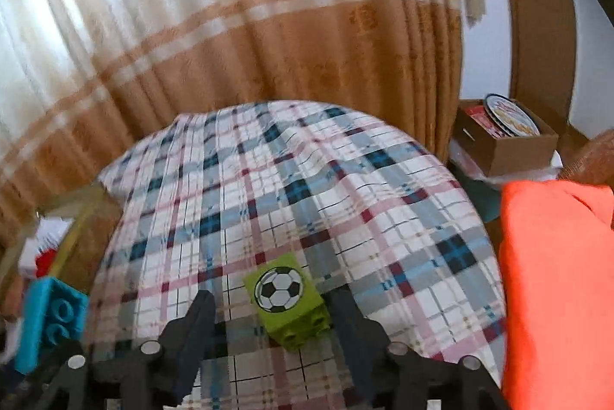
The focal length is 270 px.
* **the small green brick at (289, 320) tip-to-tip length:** 4.7 cm
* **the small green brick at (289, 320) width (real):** 3.1 cm
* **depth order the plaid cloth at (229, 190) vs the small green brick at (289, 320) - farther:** the plaid cloth
